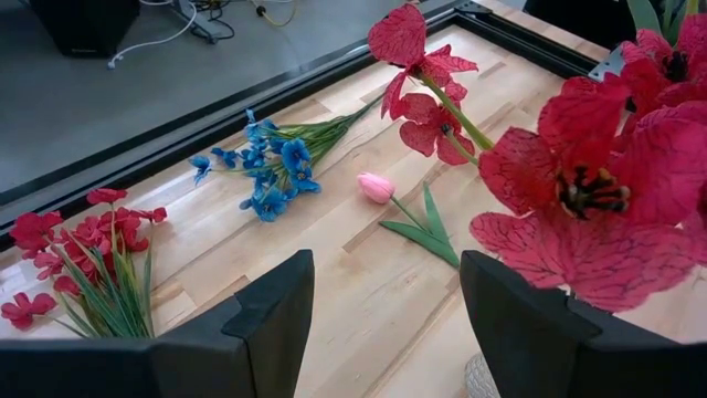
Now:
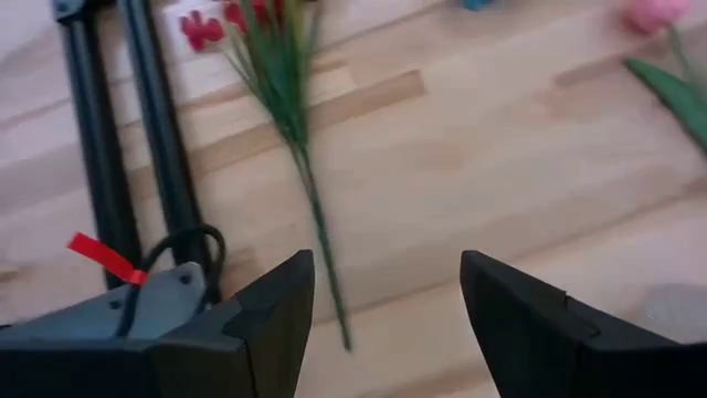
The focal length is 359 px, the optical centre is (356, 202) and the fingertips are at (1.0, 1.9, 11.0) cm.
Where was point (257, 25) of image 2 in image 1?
[90, 286]
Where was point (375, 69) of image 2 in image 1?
[209, 287]
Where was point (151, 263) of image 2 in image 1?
out of view
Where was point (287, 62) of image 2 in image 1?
[126, 307]
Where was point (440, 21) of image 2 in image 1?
[250, 235]
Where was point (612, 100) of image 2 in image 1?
[383, 248]
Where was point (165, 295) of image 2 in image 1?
out of view
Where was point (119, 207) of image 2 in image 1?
out of view
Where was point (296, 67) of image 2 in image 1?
[137, 308]
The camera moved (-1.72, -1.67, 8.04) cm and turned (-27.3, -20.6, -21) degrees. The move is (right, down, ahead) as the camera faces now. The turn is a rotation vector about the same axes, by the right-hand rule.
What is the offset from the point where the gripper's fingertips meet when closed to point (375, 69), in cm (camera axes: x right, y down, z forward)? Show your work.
In image 1: (209, 287)
Lens distortion: small
Without the rotation = (209, 287) rotated by (27.3, 20.6, 21) degrees = (355, 82)
Shift in x = 355 - 375 = -20 px
Pixels from centre = 355 - 356 = -1 px
Depth = (focal length · move right - pixels from centre · move ahead) / shift = (359 · (-1.72) - (-1) · 8.04) / (-20) = (-617.48 - (-8.04)) / (-20) = -609.44 / (-20) = 30.5 cm
Right of the camera = (x - centre x) · depth / focal length = (375 - 356) · 30.5 / 359 = 1.6 cm
Down from the camera = (y - centre y) · depth / focal length = (69 - 202) · 30.5 / 359 = -11.3 cm
Offset = (right, down, depth) - fingertips = (1.6, -11.3, 30.5) - (1.0, 1.9, 11.0) = (0.6, -13.2, 19.5) cm
Would closing now pinch that exact spot? no
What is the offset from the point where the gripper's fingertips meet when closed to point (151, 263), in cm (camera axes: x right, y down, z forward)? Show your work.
In image 1: out of view, so can't triangulate
Depth ≈ 26.3 cm
Right of the camera ≈ -15.2 cm
Down from the camera ≈ 4.5 cm
Offset = (right, down, depth) - fingertips = (-15.2, 4.5, 26.3) - (1.0, 1.9, 11.0) = (-16.2, 2.6, 15.3) cm
Would closing now pinch that exact spot? no
